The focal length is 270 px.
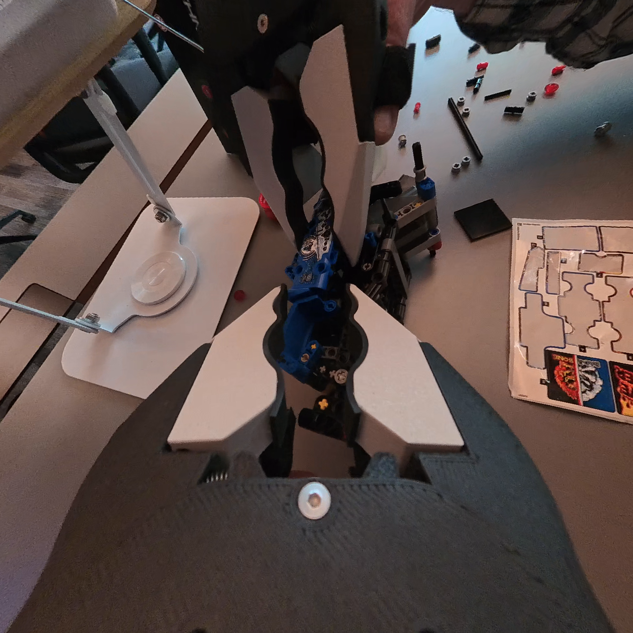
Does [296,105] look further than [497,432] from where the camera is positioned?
Yes

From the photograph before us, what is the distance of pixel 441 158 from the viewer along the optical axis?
258 millimetres

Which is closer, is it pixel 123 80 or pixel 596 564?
pixel 596 564

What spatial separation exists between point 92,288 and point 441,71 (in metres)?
0.476

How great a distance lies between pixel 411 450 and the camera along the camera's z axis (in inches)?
2.43

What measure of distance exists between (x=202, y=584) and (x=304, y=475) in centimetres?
15.7

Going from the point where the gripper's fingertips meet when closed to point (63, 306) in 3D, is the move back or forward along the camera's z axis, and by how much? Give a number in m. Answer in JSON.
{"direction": "forward", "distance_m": 0.155}

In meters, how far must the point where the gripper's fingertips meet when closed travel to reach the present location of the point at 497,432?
0.107

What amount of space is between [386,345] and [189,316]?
218mm

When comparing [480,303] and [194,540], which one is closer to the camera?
[194,540]

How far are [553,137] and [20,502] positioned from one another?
55.8cm

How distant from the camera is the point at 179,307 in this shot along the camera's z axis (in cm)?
26.1

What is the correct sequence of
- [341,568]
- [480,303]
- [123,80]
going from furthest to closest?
[123,80], [480,303], [341,568]

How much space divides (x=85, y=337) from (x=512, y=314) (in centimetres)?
38.7

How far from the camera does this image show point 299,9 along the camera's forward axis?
0.106 meters

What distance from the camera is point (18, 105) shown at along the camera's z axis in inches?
5.15

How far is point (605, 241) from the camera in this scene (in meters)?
0.189

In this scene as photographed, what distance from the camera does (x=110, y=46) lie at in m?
0.156

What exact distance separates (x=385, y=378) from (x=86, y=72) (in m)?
0.230

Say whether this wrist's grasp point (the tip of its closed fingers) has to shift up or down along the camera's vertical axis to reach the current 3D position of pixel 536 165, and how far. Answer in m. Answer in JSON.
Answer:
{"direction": "up", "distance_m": 0.116}

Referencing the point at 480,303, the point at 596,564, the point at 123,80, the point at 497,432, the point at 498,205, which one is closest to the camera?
the point at 497,432

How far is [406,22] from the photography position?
11.7cm

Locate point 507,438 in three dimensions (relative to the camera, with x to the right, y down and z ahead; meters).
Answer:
(0.046, 0.029, 0.063)

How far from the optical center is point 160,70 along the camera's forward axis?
812 millimetres

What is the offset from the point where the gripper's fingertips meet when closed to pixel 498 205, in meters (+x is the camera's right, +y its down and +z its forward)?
(0.154, -0.078, 0.073)

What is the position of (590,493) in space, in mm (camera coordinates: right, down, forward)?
(149, 96, 145)

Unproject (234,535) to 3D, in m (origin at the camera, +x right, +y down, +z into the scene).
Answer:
(-0.014, 0.037, 0.045)
